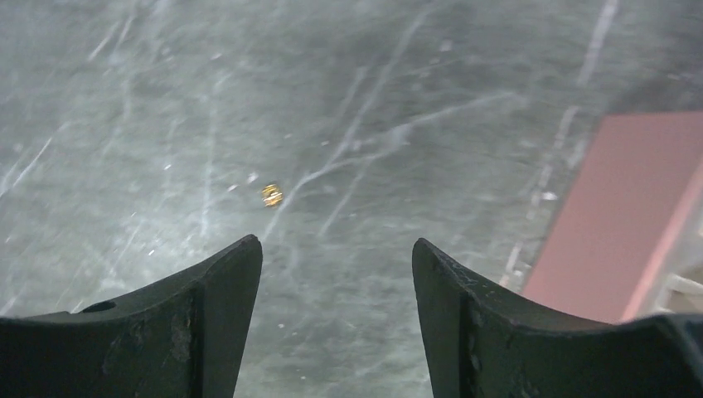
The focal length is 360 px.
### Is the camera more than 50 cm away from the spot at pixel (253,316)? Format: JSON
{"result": false}

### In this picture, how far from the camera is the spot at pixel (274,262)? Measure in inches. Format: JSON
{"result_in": 9.2}

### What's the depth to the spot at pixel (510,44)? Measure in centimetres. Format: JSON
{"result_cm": 22.8}

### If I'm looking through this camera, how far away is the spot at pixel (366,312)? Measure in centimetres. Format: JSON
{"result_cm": 25.1}

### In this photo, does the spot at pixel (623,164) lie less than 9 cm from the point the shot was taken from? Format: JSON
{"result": false}

